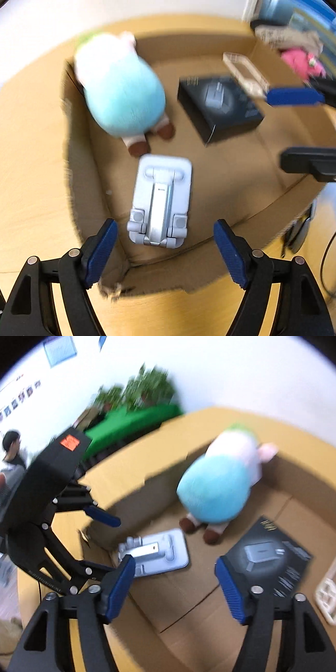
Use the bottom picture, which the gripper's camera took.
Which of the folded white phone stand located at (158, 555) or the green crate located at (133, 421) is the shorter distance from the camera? the folded white phone stand
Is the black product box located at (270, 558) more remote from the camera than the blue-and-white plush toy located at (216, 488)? no
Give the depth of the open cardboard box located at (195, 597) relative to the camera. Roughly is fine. ~7 inches
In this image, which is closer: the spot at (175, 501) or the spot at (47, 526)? the spot at (47, 526)
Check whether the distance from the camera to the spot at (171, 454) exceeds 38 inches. no
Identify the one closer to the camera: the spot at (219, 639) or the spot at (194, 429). the spot at (219, 639)
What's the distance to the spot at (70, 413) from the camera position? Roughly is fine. ~61 inches
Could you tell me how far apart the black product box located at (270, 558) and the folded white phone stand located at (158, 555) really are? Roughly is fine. ~6 inches
